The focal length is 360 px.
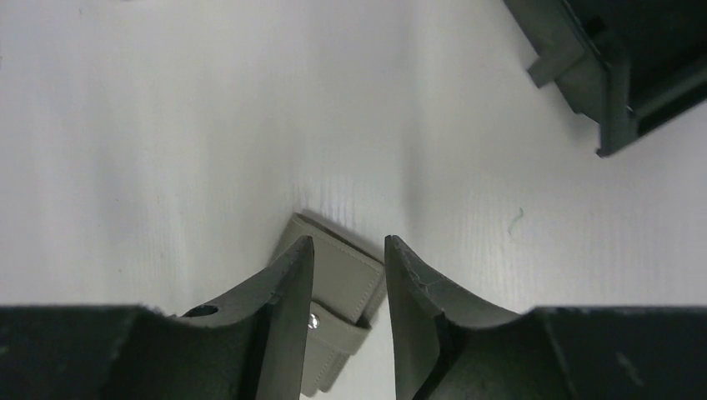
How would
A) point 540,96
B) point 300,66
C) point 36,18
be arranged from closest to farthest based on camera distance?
point 540,96 → point 300,66 → point 36,18

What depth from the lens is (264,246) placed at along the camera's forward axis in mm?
261

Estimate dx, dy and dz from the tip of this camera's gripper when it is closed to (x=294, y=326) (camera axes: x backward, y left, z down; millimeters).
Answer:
(50, 14, 18)

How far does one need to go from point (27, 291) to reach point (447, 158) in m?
0.370

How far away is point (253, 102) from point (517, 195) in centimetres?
18.6

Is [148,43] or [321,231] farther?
[148,43]

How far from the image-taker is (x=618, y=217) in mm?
210

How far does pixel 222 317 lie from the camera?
0.067 m

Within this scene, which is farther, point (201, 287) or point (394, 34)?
point (201, 287)

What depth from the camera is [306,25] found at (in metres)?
0.240

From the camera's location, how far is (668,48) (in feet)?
0.588

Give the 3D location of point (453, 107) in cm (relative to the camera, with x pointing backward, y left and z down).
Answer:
(-22.5, -6.3, -5.8)

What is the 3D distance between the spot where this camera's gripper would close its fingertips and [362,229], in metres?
0.095

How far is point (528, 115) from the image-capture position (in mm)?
216

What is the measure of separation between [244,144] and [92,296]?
18.9cm

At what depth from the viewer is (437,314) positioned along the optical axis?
0.070m

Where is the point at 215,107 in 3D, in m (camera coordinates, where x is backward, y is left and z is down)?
(-0.259, 0.098, -0.068)

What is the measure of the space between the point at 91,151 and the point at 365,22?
23.6 centimetres

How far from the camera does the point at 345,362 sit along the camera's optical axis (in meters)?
0.246

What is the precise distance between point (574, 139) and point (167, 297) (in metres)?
0.307

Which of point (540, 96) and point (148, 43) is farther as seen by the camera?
point (148, 43)

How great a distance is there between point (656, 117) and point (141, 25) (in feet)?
1.088

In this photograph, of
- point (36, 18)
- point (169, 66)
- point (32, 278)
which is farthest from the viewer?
point (32, 278)

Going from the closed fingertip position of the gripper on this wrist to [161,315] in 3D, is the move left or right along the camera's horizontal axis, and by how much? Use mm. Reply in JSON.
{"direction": "left", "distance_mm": 19}

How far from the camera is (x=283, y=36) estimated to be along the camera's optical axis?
0.244m

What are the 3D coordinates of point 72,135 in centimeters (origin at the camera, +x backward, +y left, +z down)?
(-28.9, 22.6, -5.3)

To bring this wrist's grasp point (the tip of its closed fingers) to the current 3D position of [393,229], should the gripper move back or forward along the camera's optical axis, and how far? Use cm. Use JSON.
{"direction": "forward", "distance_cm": 9.0}
